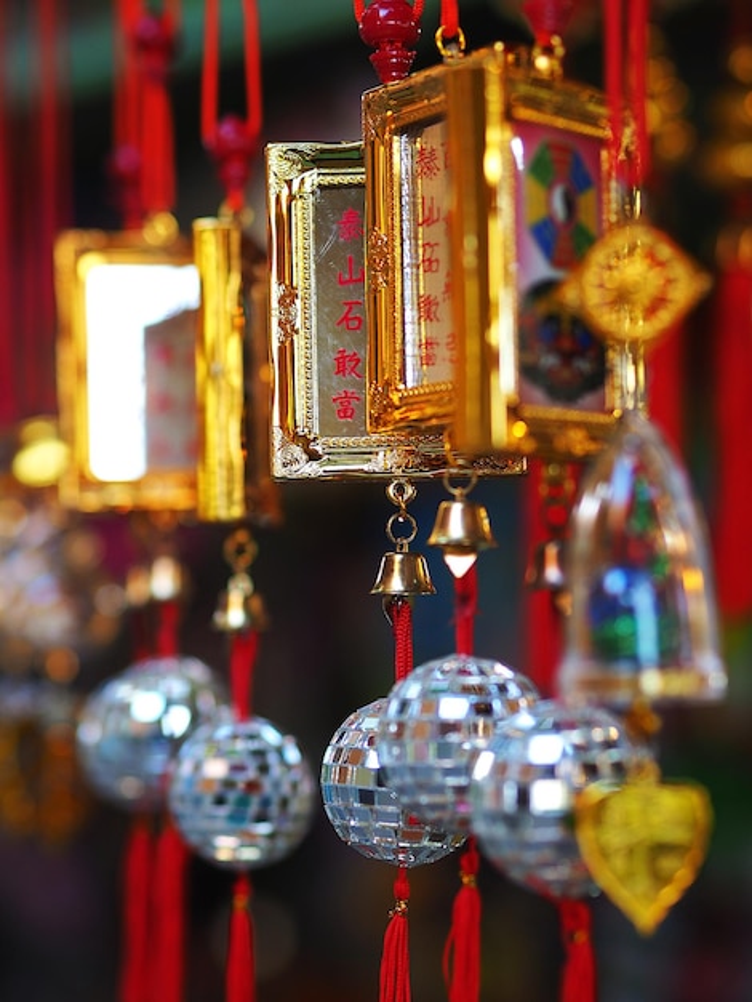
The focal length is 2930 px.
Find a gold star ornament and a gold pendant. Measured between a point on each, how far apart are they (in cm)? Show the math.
Gold star ornament: at (634, 284), depth ≈ 55.2 cm
Gold pendant: at (644, 844), depth ≈ 53.3 cm
Difference across the image ≈ 10.3 cm
Depth difference = 55.2 − 53.3 = 1.9 cm
Straight-line distance = √(difference across the image² + depth difference²) = √(10.3² + 1.9²) = 10.5 cm
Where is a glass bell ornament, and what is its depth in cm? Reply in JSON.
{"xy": [640, 580], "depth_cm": 53.8}
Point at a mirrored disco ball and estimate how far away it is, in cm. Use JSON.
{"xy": [544, 791], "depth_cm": 54.3}
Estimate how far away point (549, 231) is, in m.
0.580
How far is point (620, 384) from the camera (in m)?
0.590
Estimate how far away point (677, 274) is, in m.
0.551
